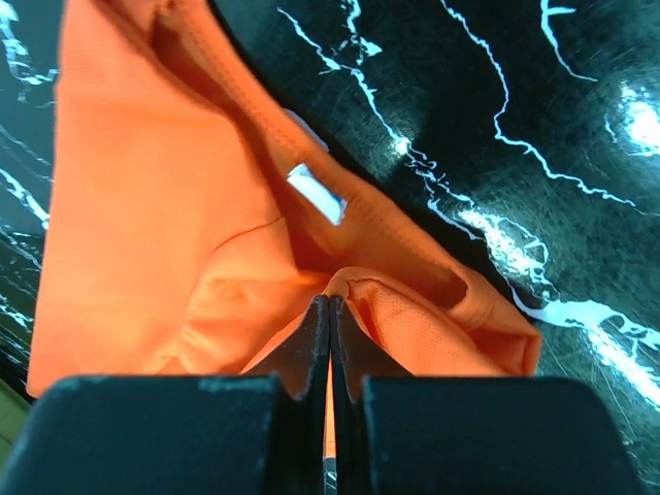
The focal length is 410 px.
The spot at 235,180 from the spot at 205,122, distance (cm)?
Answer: Looks like 2.5 cm.
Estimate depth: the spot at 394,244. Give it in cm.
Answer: About 15.4 cm from the camera.
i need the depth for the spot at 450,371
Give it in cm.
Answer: The camera is 15.2 cm from the spot at 450,371.
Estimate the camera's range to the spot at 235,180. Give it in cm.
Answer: It's 16.3 cm away.
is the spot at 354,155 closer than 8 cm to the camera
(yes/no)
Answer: no
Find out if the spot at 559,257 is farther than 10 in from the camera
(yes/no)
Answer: no
